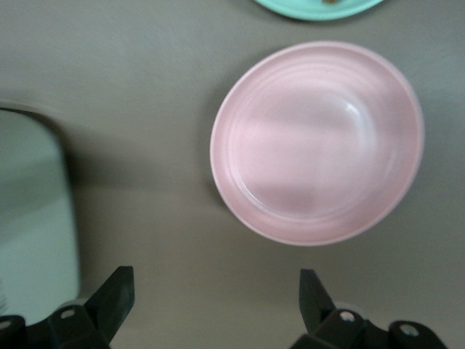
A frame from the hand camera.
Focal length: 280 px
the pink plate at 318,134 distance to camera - 283 mm
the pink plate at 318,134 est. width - 207 mm
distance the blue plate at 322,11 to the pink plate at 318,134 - 108 mm
